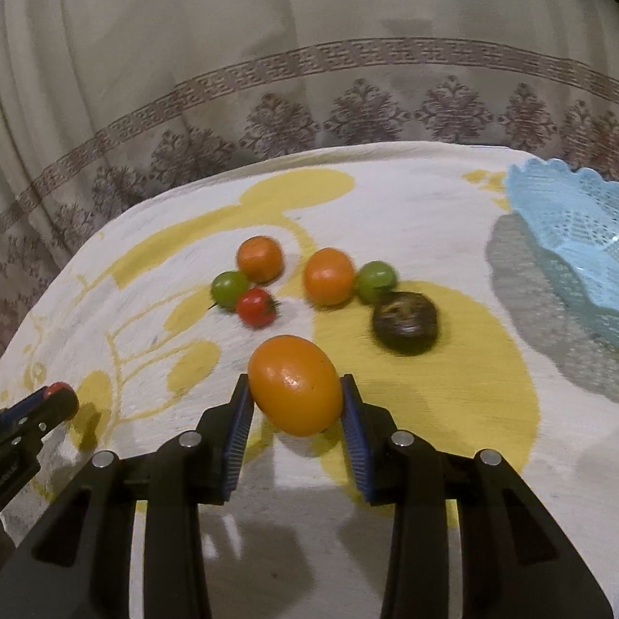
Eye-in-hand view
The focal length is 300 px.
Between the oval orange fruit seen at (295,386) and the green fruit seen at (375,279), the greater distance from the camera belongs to the green fruit.
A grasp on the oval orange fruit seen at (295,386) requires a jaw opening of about 3.2 cm.
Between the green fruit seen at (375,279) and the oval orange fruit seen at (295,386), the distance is 10.4 cm.
